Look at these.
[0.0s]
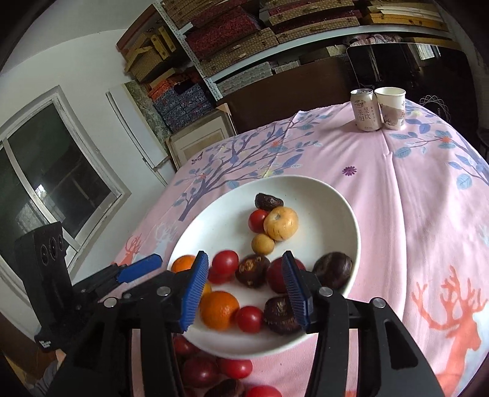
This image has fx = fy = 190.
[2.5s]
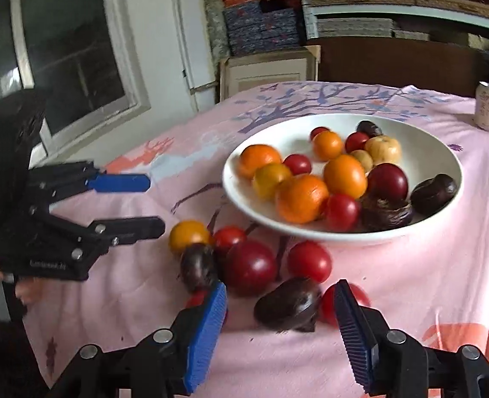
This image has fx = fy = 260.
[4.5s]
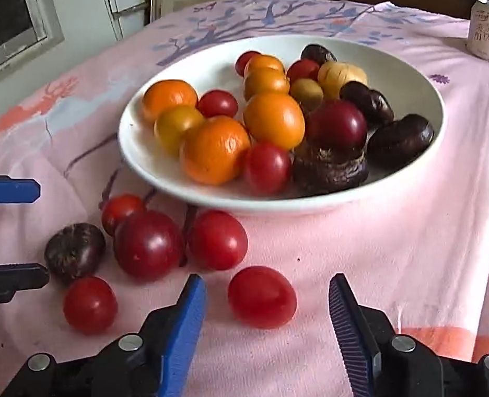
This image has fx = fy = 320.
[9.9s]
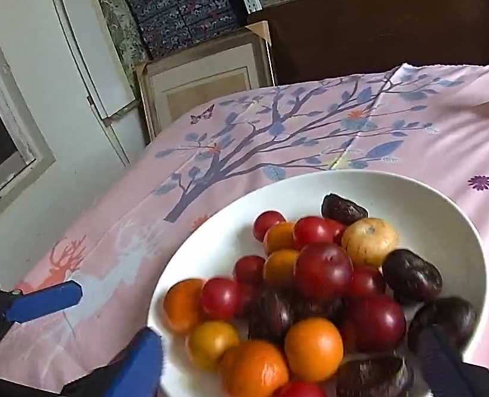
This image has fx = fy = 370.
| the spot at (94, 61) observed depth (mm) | 1442 |
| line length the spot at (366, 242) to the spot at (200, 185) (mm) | 297 |
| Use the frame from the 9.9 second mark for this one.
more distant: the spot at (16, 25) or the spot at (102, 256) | spot at (16, 25) |
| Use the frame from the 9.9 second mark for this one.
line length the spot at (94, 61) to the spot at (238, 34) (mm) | 649 |
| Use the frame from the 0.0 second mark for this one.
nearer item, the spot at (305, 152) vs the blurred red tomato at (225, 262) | blurred red tomato at (225, 262) |
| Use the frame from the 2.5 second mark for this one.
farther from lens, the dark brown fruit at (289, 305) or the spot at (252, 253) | spot at (252, 253) |
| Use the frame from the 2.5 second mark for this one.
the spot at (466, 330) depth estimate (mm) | 108 |
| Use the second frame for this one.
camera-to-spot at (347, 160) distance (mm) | 211 |
